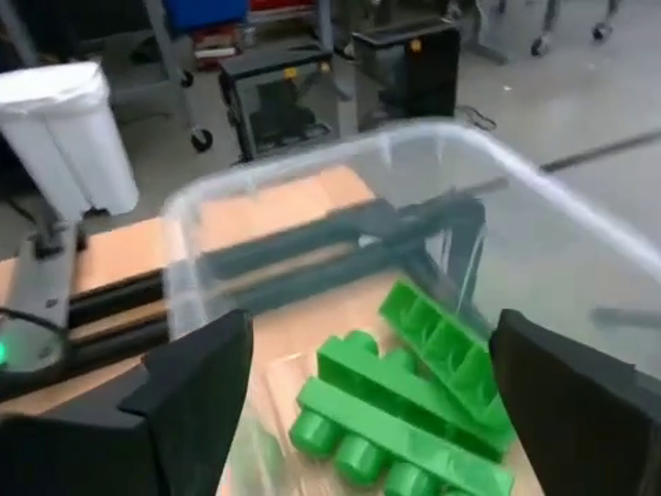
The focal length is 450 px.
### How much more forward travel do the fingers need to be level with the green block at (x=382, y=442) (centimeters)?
10.0 centimetres from the fingertips.

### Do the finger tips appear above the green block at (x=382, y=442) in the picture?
Yes.

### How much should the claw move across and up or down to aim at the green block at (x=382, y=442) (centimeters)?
Move 1.7 centimetres right and 13.3 centimetres down.

